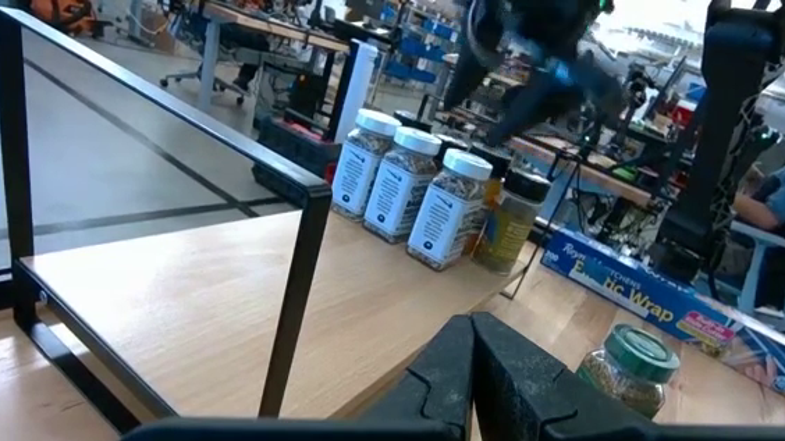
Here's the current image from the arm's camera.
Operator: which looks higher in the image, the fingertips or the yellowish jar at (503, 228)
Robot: the yellowish jar at (503, 228)
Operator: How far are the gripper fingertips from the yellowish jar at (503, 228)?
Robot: 358 mm
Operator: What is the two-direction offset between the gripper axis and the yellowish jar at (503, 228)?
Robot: right 67 mm and down 77 mm
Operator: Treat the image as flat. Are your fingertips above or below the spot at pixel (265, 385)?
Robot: above
